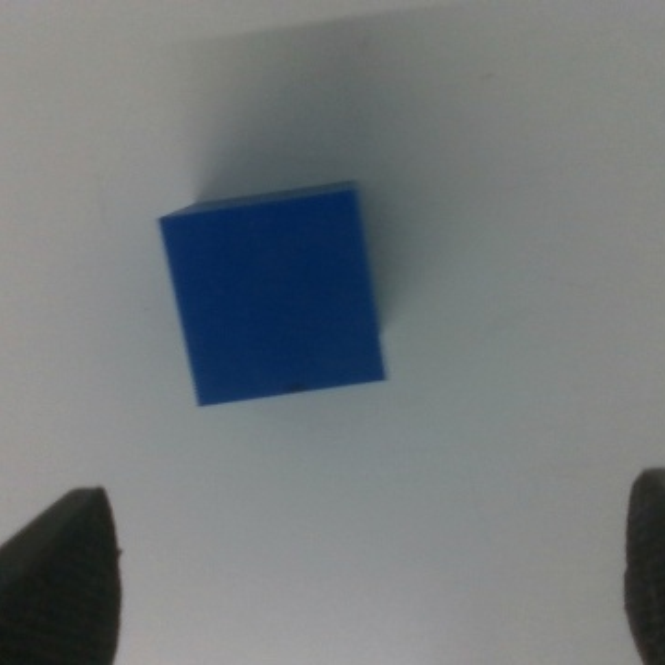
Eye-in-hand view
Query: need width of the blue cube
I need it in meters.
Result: 0.047m
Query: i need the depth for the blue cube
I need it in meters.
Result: 0.203m
